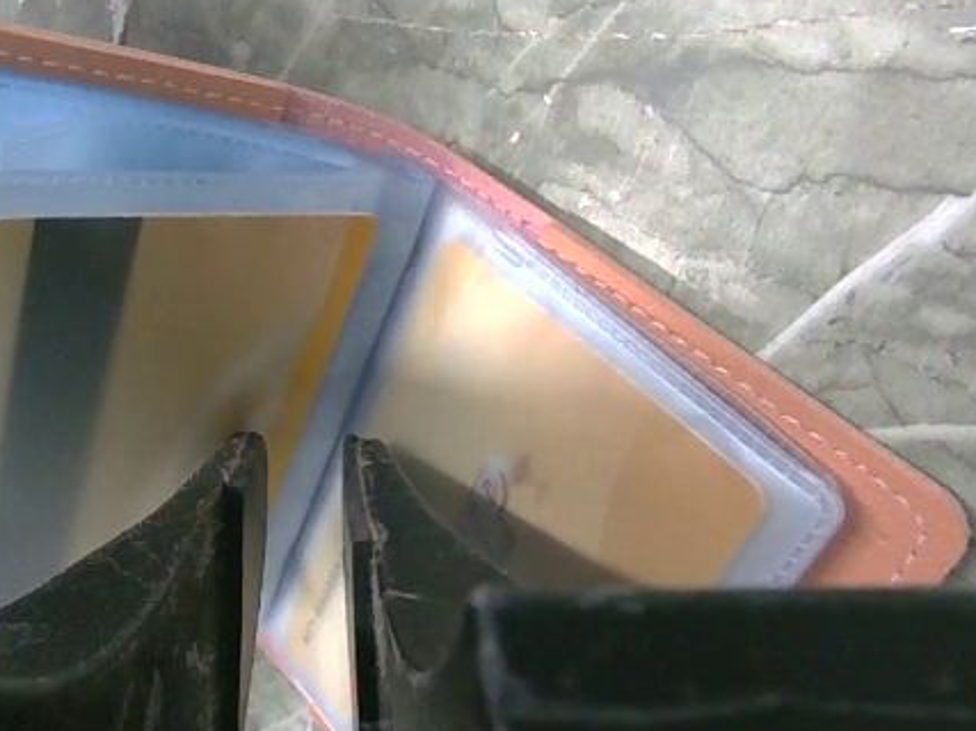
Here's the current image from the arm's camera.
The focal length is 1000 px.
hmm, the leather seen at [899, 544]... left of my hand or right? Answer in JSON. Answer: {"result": "right"}
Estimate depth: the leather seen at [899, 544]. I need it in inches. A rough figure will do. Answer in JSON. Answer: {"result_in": 4}
